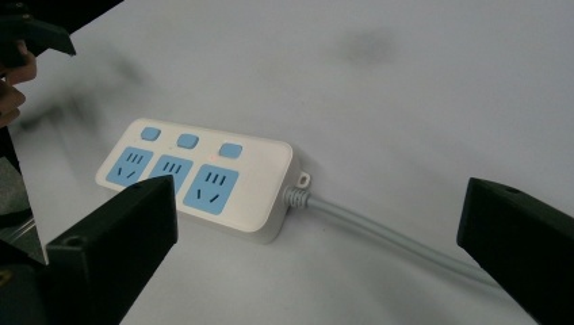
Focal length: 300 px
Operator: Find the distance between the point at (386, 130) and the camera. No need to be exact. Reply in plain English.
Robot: In camera coordinates, the point at (386, 130) has a depth of 231mm.
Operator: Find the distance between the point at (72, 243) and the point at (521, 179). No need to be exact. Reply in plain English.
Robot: In the real scene, the point at (72, 243) and the point at (521, 179) are separated by 231mm, point to point.
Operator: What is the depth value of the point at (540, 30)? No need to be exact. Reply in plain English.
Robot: Seen from the camera, the point at (540, 30) lies at a depth of 237mm.
